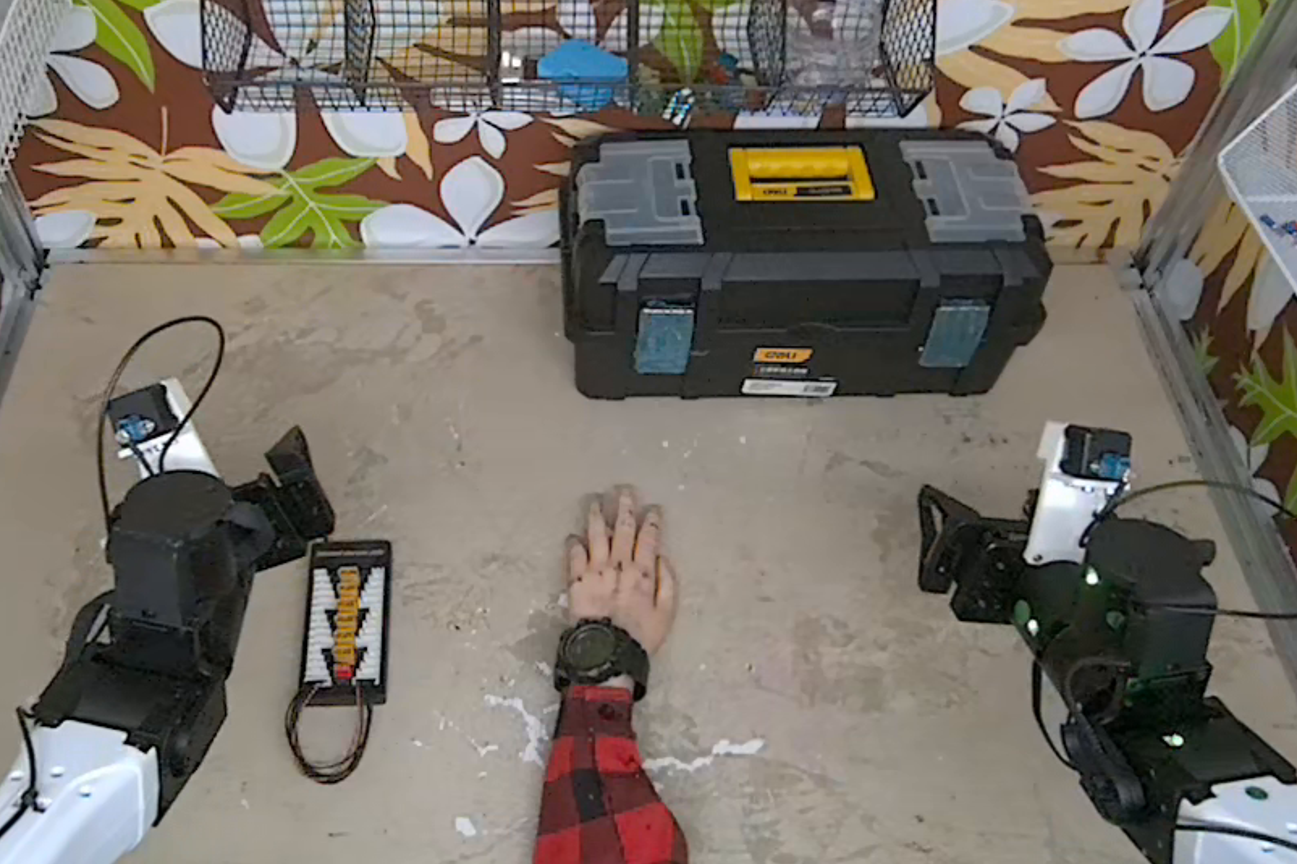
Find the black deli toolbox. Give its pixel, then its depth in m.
(697, 264), 0.987 m
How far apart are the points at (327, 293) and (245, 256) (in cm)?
12.9
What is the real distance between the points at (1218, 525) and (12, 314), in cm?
118.8
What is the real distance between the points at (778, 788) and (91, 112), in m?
0.86
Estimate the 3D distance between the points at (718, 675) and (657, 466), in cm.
20.2
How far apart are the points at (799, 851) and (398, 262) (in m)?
0.69
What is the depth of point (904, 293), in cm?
99.7
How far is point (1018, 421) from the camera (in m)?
1.10
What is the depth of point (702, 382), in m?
1.08
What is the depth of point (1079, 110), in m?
1.14
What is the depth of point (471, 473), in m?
1.06
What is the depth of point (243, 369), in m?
1.14
